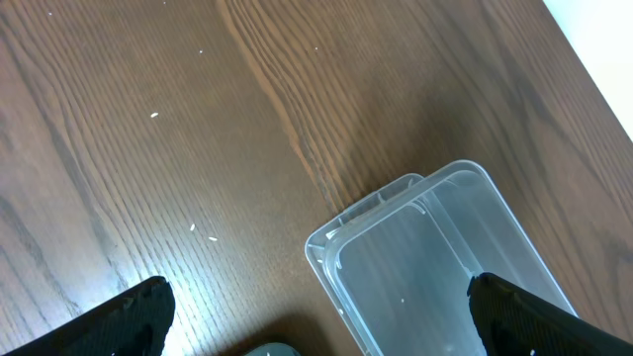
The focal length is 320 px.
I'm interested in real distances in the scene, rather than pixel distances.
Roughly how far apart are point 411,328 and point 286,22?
0.33m

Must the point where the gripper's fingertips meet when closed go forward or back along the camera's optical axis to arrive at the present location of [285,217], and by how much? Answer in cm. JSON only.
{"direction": "forward", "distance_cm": 21.2}

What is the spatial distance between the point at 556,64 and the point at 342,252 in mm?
341

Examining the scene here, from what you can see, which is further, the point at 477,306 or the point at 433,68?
the point at 433,68

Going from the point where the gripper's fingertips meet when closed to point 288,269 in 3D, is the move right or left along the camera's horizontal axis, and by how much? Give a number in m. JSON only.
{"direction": "left", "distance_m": 0.028}

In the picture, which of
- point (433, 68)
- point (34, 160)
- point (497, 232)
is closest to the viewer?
point (34, 160)

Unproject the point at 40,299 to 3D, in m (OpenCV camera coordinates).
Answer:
(-0.236, 0.102, 0.269)

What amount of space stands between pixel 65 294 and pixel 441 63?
1.409 ft

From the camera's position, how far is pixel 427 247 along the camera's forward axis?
12.59 inches

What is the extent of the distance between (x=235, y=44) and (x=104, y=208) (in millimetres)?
200

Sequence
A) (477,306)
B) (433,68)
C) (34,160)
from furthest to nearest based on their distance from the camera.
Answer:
(433,68)
(34,160)
(477,306)

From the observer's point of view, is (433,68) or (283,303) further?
(433,68)

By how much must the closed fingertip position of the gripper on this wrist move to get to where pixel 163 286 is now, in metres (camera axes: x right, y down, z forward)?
(-0.043, -0.003, -0.004)

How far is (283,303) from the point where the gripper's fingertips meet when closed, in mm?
218

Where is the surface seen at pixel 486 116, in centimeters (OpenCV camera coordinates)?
(18.6, -7.0, 35.6)

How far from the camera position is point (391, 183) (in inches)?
12.86

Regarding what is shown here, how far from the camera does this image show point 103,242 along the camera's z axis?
282 millimetres

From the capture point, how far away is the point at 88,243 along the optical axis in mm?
280

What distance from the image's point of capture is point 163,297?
3.59 inches

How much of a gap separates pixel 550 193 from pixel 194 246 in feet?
1.24

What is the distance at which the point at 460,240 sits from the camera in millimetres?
323

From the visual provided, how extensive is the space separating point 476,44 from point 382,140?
167mm

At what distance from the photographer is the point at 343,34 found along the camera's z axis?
0.34 m

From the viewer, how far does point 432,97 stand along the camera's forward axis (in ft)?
1.15

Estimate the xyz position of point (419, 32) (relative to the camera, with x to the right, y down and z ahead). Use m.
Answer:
(0.113, -0.165, 0.359)

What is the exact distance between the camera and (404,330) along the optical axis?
30.5 cm
